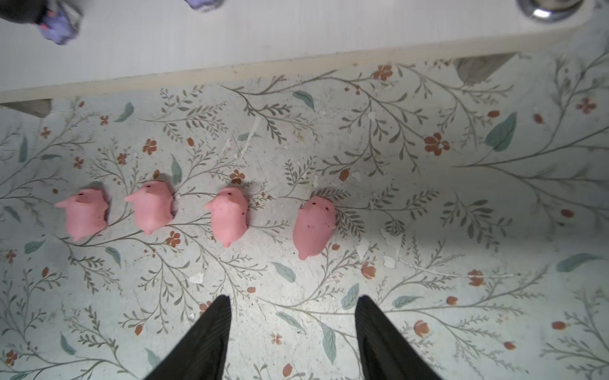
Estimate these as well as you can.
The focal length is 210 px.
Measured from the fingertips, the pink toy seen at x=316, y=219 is 80 mm away.
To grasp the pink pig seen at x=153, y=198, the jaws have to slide left.
